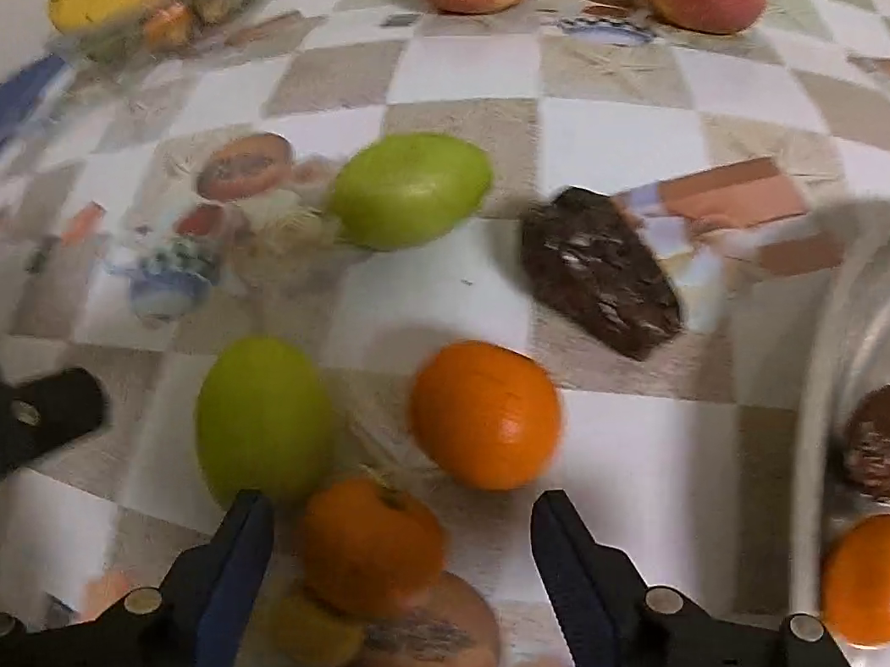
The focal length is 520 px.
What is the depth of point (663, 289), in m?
0.131
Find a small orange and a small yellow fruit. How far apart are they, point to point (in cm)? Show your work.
Small orange: at (482, 405), depth ~ 11.5 cm
Small yellow fruit: at (322, 638), depth ~ 11.4 cm
Difference in the image plane ~ 6.9 cm
Depth difference = 11.5 - 11.4 = 0.1 cm
Straight-line distance = sqrt(difference in the image plane**2 + depth difference**2) = sqrt(6.9**2 + 0.1**2) = 6.9 cm
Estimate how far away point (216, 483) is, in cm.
12.9
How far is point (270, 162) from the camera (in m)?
0.213
